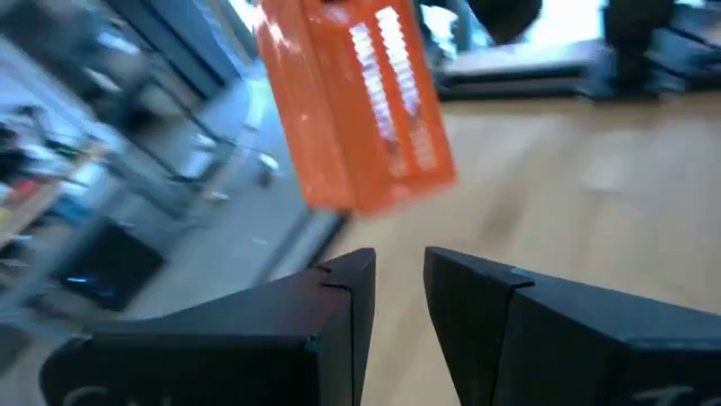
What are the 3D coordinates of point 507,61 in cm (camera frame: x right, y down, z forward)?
(31.6, -31.6, 79.2)

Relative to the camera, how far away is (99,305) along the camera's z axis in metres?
2.43

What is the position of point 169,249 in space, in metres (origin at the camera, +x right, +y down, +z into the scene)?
(-1.569, 0.353, 2.936)

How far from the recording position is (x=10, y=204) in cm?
231.1

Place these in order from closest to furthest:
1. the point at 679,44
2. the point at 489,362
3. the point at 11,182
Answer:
the point at 489,362 < the point at 679,44 < the point at 11,182

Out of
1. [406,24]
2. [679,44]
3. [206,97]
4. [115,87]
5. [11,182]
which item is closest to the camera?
[406,24]

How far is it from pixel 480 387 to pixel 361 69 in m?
0.22

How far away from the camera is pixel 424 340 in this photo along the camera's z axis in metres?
0.48

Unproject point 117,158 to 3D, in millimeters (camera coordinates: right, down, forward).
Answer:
(-1922, -373, 2827)

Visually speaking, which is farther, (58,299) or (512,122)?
(58,299)

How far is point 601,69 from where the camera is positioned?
61.7cm

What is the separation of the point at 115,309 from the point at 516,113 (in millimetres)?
2851

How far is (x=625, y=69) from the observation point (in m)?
0.56

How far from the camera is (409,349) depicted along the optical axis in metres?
0.49

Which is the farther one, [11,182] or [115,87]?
[115,87]

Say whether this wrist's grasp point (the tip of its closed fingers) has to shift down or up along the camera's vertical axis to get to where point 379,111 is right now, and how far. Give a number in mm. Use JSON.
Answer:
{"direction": "up", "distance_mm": 86}

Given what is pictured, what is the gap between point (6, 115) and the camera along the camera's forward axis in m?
2.70

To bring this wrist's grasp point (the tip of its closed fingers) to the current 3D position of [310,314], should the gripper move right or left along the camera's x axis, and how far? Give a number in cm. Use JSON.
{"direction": "left", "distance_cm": 1.8}

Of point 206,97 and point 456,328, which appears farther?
point 206,97

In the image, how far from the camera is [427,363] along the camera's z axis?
461 millimetres

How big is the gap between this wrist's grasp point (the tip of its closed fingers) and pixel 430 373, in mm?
397

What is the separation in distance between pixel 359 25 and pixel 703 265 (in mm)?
429

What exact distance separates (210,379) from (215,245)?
9.377 ft

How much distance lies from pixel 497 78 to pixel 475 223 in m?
0.39

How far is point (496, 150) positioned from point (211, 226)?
2.66 metres

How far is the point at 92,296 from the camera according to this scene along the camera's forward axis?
2392mm

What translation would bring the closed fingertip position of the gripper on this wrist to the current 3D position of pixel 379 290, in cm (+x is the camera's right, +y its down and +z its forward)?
(1.5, 11.3, 46.5)
